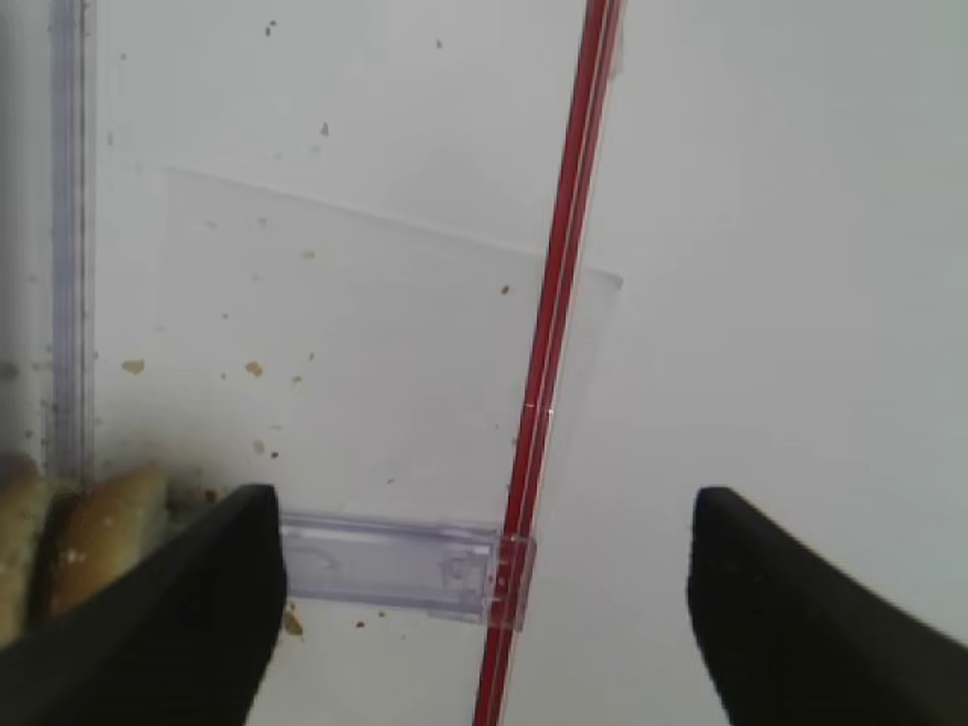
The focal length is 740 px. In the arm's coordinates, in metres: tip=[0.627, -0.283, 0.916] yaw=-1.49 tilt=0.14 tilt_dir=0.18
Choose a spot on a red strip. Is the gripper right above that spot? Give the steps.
Red strip: pixel (505, 593)
Where the gripper would land: (490, 335)
Gap right in the image ≈ 0.007 m
Gap up in the image ≈ -0.104 m
Image right, in the arm's axes = (cos(yaw), sin(yaw)) = (cos(-1.49), sin(-1.49)) = (0.081, -0.997)
Image up, in the arm's axes = (-sin(yaw), cos(yaw)) = (0.997, 0.081)
Move = gap right * image right + gap up * image up = 0.007 * (0.081, -0.997) + (-0.104) * (0.997, 0.081) = (-0.103, -0.015) m
Target = tip + move = (0.627, -0.283) + (-0.103, -0.015) = (0.524, -0.298) m
Distance to move = sqrt((-0.103)^2 + (-0.015)^2) = 0.104 m
Lined up (within 0.02 m)? 0.104 >= 0.02, so no
